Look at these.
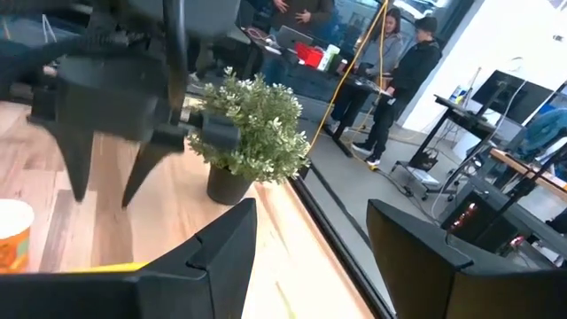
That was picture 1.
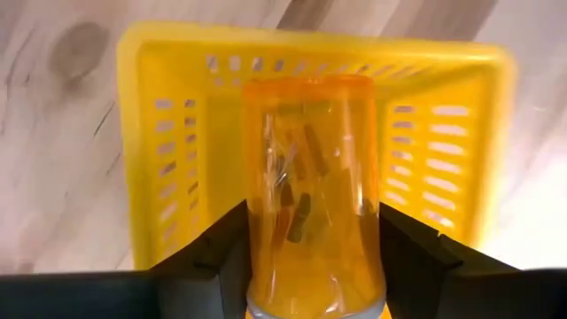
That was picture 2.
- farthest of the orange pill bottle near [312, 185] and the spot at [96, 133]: The spot at [96, 133]
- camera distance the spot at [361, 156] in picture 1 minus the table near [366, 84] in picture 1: 0.54 meters
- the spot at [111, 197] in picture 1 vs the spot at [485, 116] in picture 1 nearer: The spot at [111, 197] in picture 1
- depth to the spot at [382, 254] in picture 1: 0.09 meters
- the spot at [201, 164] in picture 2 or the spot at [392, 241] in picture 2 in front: The spot at [392, 241] in picture 2
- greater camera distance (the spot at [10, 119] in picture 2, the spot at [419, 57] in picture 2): The spot at [10, 119] in picture 2
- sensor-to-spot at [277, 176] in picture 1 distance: 0.43 meters
